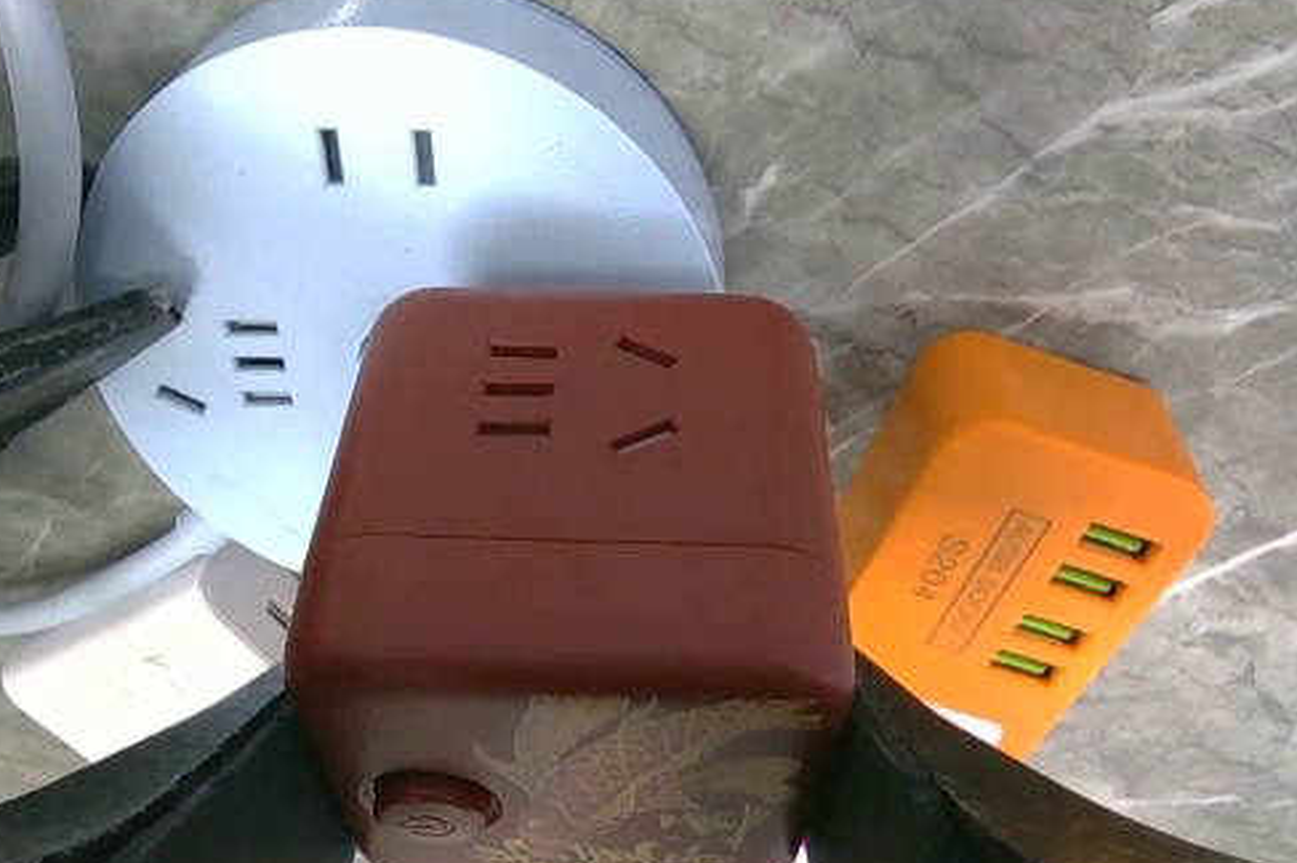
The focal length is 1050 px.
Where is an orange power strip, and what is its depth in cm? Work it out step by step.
Location: (1024, 574)
Edges: (871, 445), (1149, 613)
Apparent size = sqrt((1149 - 871)**2 + (613 - 445)**2) = 325 px
Real size ~ 5.6 cm
Distance from the camera = focal length * real size / apparent size = 1050 * 5.6 / 325 = 18.1 cm
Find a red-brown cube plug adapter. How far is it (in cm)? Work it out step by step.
Location: (568, 574)
Edges: (302, 588), (846, 594)
Apparent size = sqrt((846 - 302)**2 + (594 - 588)**2) = 544 px
Real size ~ 5.4 cm
Distance from the camera = focal length * real size / apparent size = 1050 * 5.4 / 544 = 10.4 cm
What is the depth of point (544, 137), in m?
0.141
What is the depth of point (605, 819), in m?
0.120
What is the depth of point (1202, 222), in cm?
17.4
